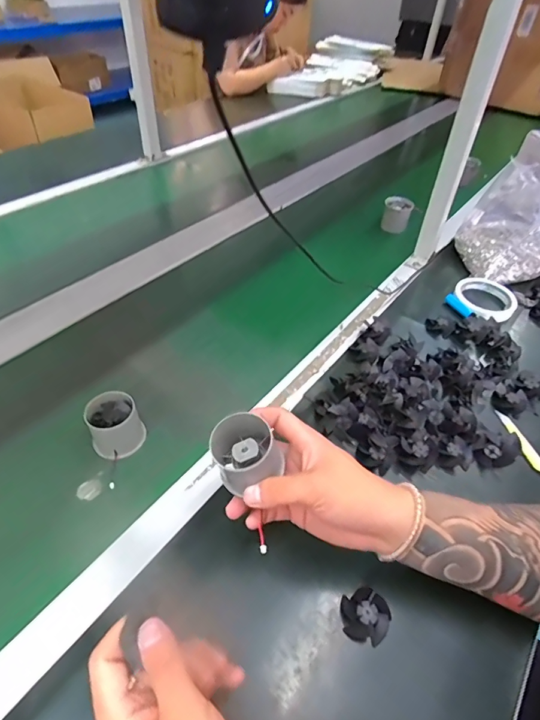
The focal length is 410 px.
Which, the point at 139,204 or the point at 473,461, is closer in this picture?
the point at 473,461

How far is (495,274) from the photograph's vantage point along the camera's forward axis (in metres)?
0.700

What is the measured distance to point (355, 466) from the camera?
338 mm

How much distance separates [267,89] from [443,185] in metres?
1.164

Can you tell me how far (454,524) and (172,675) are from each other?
22.6cm

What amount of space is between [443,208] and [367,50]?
64.15 inches

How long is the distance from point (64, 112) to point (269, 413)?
237.2 centimetres

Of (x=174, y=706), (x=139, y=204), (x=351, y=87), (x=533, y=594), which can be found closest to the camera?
(x=174, y=706)

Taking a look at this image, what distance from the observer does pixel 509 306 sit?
672 millimetres

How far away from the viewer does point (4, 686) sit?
31.6cm

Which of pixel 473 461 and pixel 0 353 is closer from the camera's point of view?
pixel 473 461

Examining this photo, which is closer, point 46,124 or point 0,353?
point 0,353

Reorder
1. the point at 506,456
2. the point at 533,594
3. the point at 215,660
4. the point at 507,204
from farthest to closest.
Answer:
the point at 507,204
the point at 506,456
the point at 533,594
the point at 215,660

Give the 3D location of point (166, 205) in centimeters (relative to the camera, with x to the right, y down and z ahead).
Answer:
(-28.6, -42.8, 114.4)

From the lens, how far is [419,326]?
0.621 m

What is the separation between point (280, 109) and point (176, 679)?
1805 mm

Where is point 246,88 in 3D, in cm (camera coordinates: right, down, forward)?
(-8.6, -98.4, 150.4)

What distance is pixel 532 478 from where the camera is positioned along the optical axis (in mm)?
455

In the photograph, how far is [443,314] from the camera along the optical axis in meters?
0.633

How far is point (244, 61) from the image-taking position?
1.639 metres

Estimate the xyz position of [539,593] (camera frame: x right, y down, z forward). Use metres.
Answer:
(0.211, 0.183, 0.324)

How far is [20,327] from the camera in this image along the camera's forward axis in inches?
24.21

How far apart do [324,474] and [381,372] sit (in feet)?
0.830
